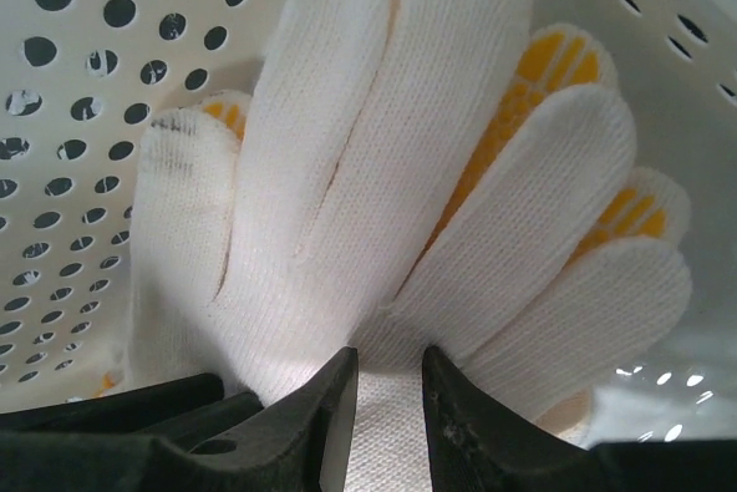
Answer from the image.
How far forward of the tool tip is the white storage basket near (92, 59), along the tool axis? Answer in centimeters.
about 6.0 centimetres
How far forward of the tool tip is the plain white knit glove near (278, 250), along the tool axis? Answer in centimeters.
about 2.0 centimetres
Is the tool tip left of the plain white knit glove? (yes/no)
no
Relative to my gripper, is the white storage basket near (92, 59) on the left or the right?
left
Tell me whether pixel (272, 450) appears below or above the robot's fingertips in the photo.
below
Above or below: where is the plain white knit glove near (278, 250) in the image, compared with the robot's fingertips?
above
